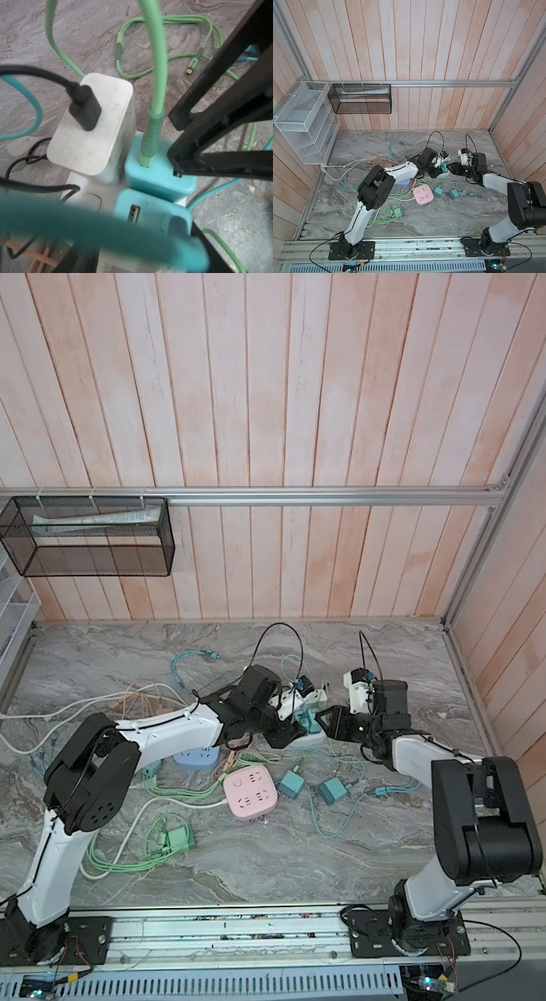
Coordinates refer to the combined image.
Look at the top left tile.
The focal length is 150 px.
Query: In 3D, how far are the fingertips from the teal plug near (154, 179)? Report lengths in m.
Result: 0.035
